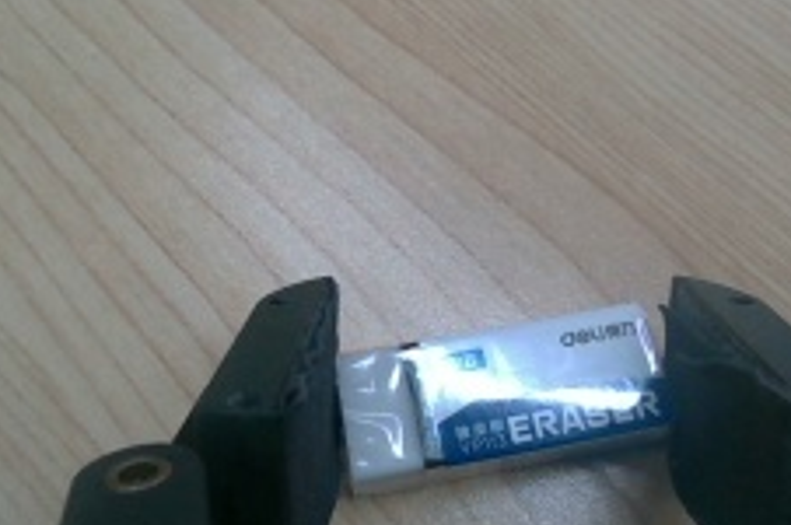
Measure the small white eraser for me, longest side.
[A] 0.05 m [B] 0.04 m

B

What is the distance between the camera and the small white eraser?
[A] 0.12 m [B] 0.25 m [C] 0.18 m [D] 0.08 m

D

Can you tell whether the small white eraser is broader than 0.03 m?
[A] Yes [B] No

B

